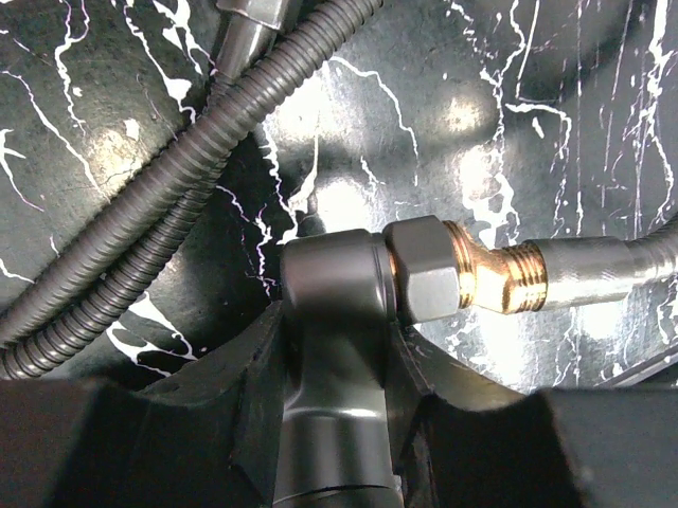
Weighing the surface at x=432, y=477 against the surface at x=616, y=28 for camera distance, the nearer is the surface at x=432, y=477.
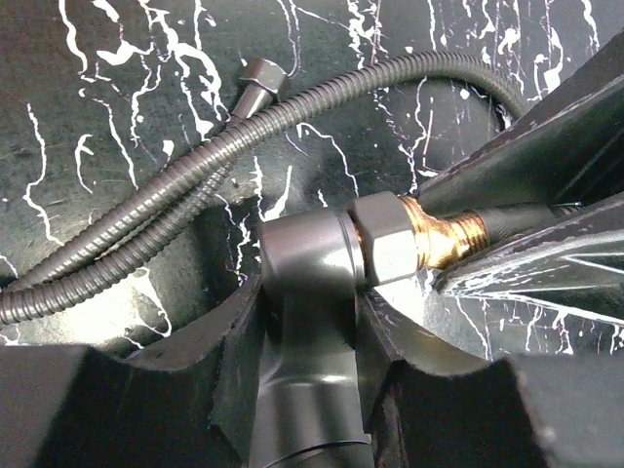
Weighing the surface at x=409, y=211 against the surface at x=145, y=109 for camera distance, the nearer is the surface at x=409, y=211.
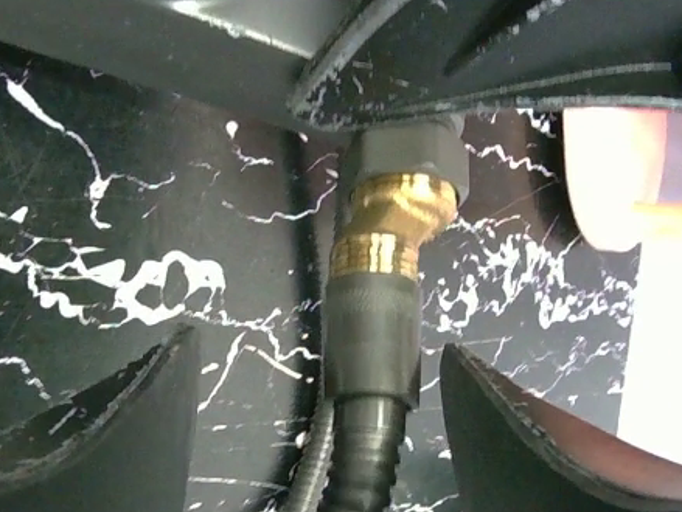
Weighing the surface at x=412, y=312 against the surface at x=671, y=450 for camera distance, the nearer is the surface at x=412, y=312.
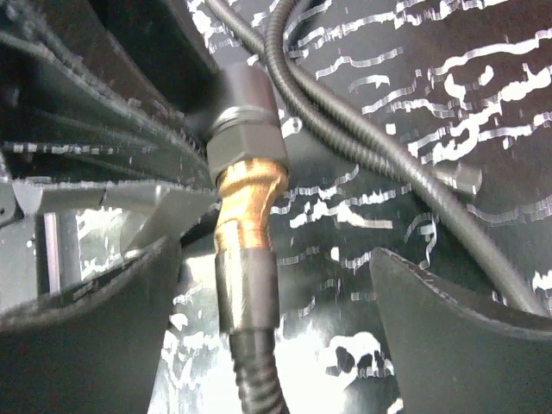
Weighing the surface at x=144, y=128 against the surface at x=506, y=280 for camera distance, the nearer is the surface at x=144, y=128.
